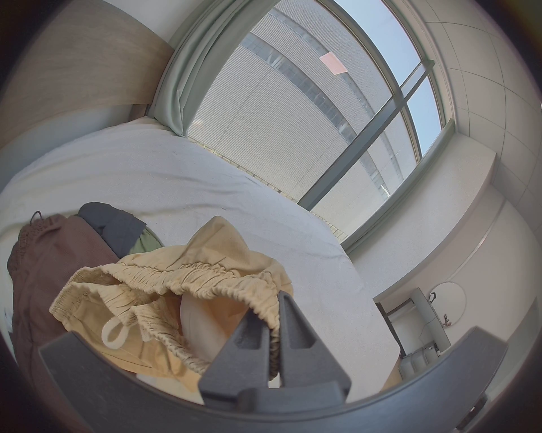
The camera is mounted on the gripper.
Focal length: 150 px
<question>Estimate depth: pixel (276, 208). (in mm)</question>
<answer>Maybe 953 millimeters.</answer>
<question>Range to pixel (236, 124)? (in mm)</question>
<answer>Pixel (236, 124) sits about 995 millimeters away.</answer>
<question>Work out how far pixel (304, 228) is from pixel (236, 124). (in mm)</question>
<answer>Roughly 946 millimeters in a straight line.</answer>
